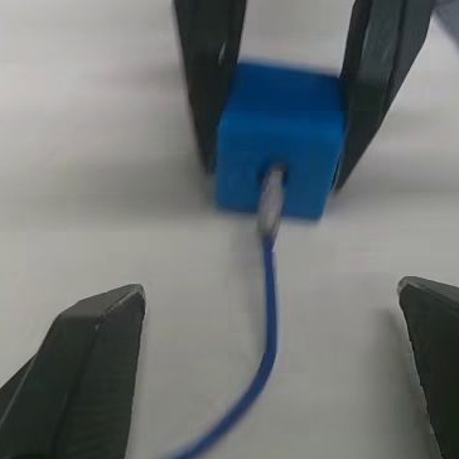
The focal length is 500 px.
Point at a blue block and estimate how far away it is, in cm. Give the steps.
Position in the image: (283, 119)
Edges: (219, 134), (340, 149)
Size in pixels = √((340 - 219)² + (149 - 134)²) = 122 px
Real size ≈ 2.8 cm
Depth = focal length · real size / size in pixels = 500 · 2.8 / 122 = 11.5 cm
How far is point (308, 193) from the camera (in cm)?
12.4
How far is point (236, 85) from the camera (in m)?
0.12
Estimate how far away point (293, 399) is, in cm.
9.6
